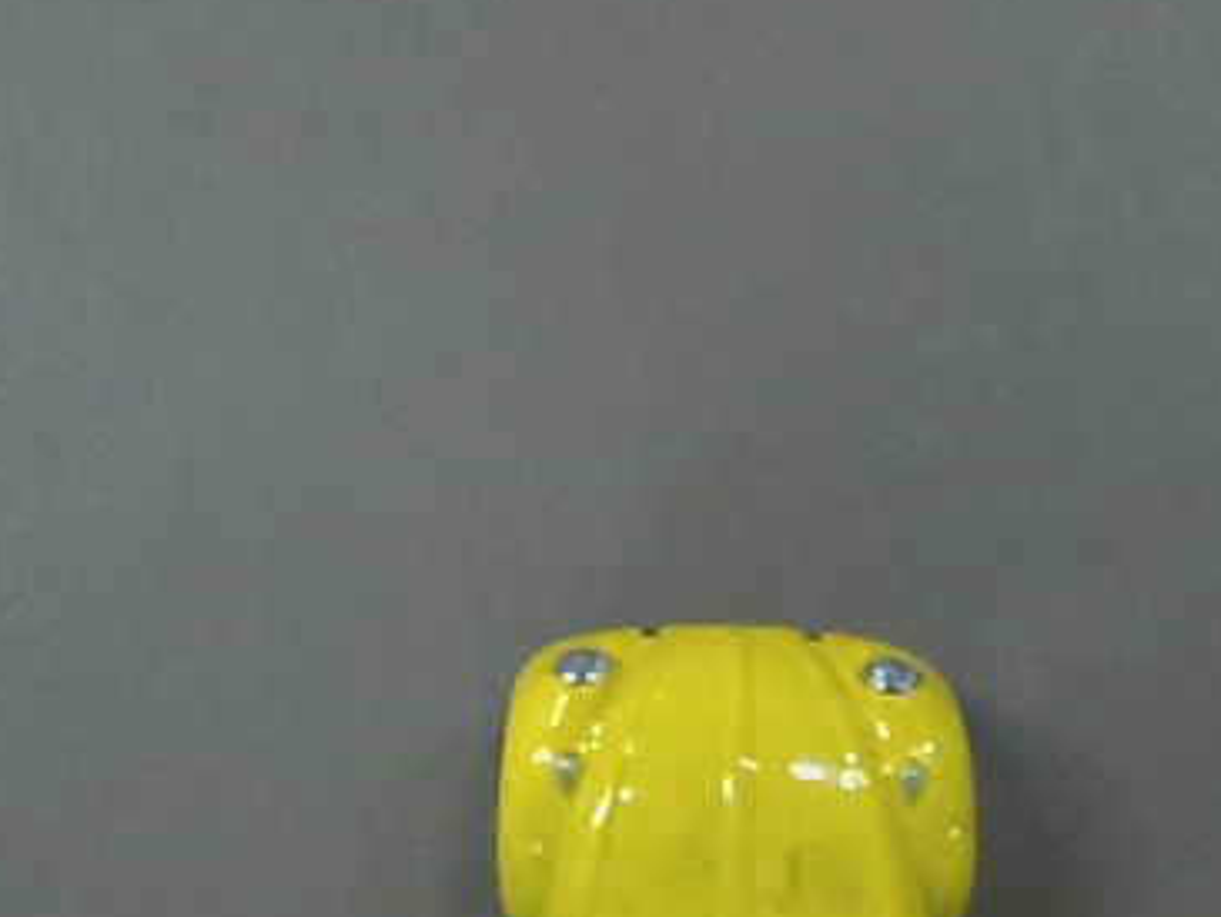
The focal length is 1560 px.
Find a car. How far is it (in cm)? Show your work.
Position in the image: (737, 804)
Endpoints: (500, 890), (971, 890)
Apparent size = 971 - 500 = 471 px
Real size ≈ 4.3 cm
Distance = focal length × real size / apparent size = 1560 × 4.3 / 471 = 14.2 cm
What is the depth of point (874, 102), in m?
0.200
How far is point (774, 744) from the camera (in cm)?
13.9
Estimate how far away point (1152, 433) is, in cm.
18.7
